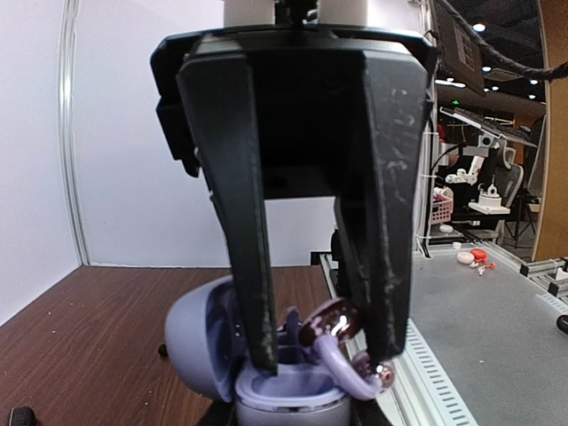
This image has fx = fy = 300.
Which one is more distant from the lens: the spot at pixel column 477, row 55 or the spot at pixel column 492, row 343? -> The spot at pixel column 477, row 55
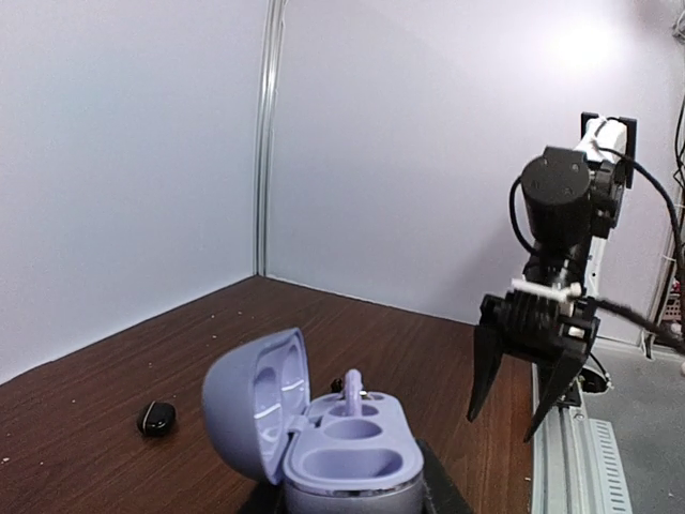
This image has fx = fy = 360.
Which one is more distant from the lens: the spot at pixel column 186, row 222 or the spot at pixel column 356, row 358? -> The spot at pixel column 186, row 222
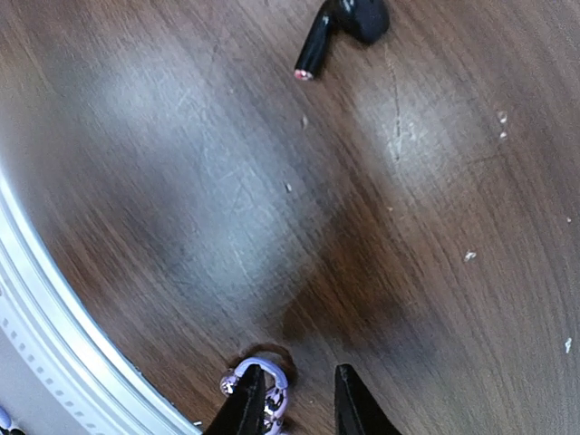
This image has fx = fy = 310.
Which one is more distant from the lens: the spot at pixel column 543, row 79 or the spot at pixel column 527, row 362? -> The spot at pixel column 527, row 362
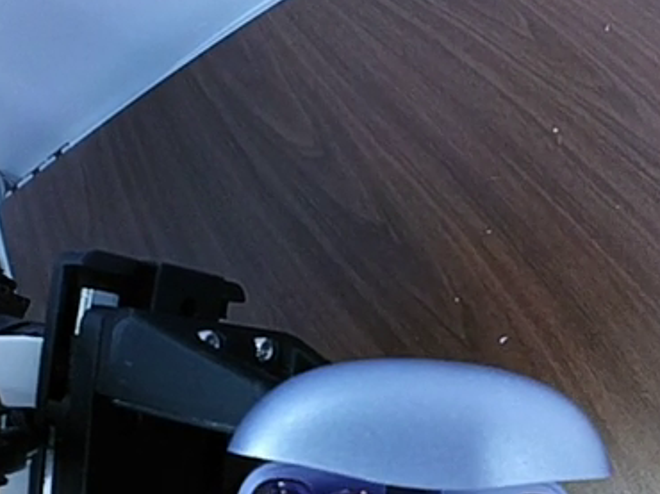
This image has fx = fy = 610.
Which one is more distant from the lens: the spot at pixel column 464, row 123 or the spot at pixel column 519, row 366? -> The spot at pixel column 464, row 123
